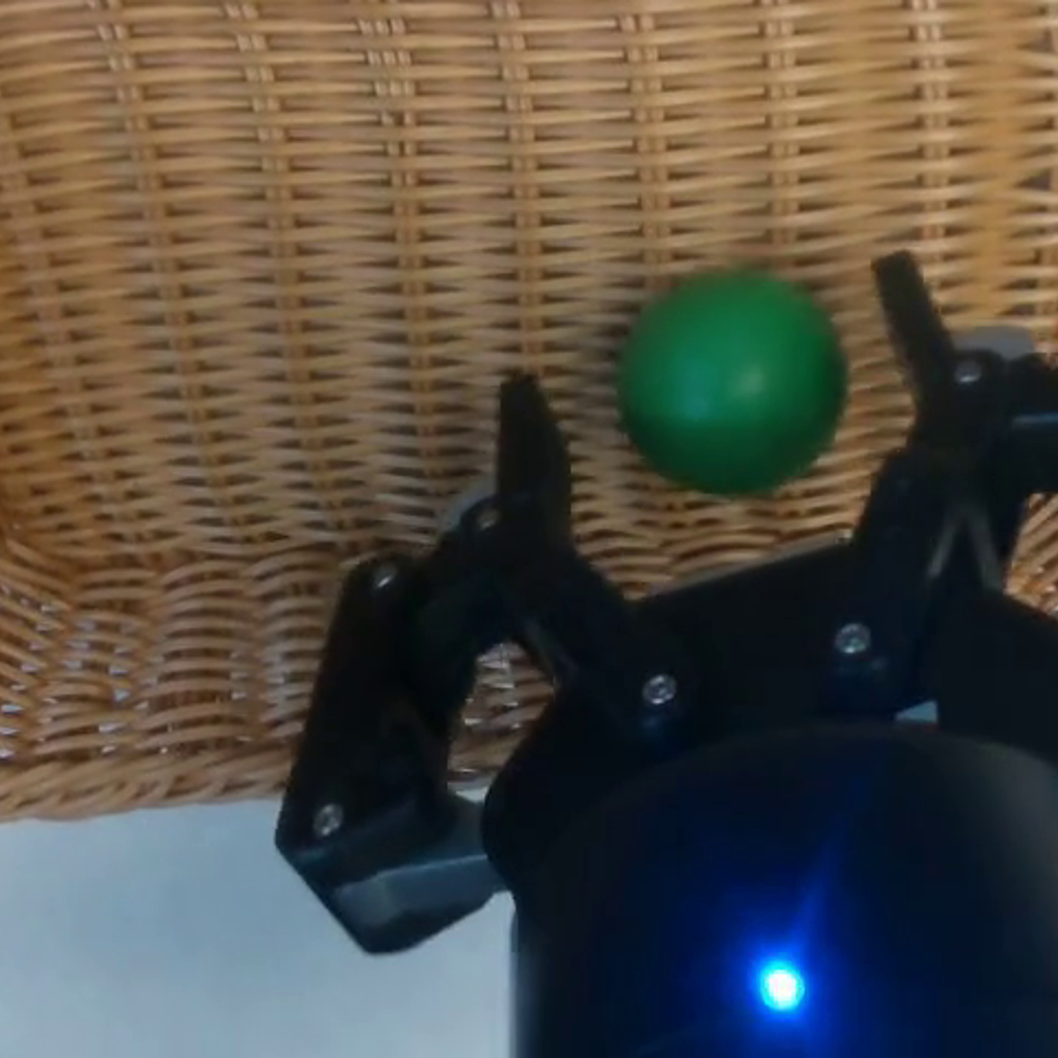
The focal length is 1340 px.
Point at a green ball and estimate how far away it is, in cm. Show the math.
Pixel: (732, 380)
Edges: (618, 383), (845, 383)
Span in the image = 845 - 618 = 227 px
Actual span ≈ 4.2 cm
Distance from the camera = focal length · actual span / span in the image = 1340 · 4.2 / 227 = 24.8 cm
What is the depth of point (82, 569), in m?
0.312
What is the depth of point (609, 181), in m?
0.265
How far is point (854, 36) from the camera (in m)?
0.251
